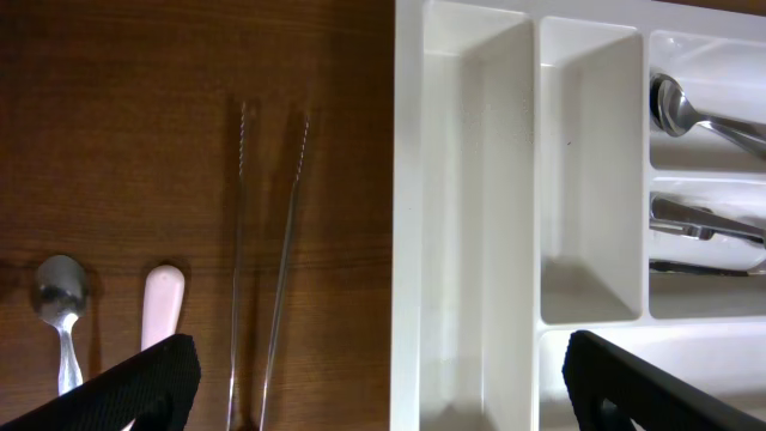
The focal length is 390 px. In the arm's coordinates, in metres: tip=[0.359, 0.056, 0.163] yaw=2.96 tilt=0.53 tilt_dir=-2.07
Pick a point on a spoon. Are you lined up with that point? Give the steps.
Spoon: at (60, 295)
Where the gripper would land: (336, 277)
Error right in the image ≈ -0.164 m
Error up in the image ≈ -0.009 m
Image right, in the arm's axes = (cos(yaw), sin(yaw)) = (cos(2.96), sin(2.96)) = (-0.984, 0.181)
Image up, in the arm's axes = (-sin(yaw), cos(yaw)) = (-0.181, -0.984)
Move = error right · image right + error up · image up = -0.164 · (-0.984, 0.181) + (-0.009) · (-0.181, -0.984) = (0.163, -0.021) m
New position = tip + move = (0.359, 0.056) + (0.163, -0.021) = (0.522, 0.035) m
Distance to move = √(0.163² + (-0.021)²) = 0.164 m
Lined up (within 0.02 m)? 0.164 ≥ 0.02, so no
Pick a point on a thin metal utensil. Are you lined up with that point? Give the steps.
Thin metal utensil: at (296, 181)
Where the gripper would land: (336, 277)
Error right in the image ≈ -0.028 m
Error up in the image ≈ 0.064 m
Image right, in the arm's axes = (cos(yaw), sin(yaw)) = (cos(2.96), sin(2.96)) = (-0.984, 0.181)
Image up, in the arm's axes = (-sin(yaw), cos(yaw)) = (-0.181, -0.984)
Move = error right · image right + error up · image up = -0.028 · (-0.984, 0.181) + 0.064 · (-0.181, -0.984) = (0.016, -0.068) m
New position = tip + move = (0.359, 0.056) + (0.016, -0.068) = (0.375, -0.012) m
Distance to move = √(0.016² + (-0.068)²) = 0.070 m
Lined up (within 0.02 m)? 0.070 ≥ 0.02, so no
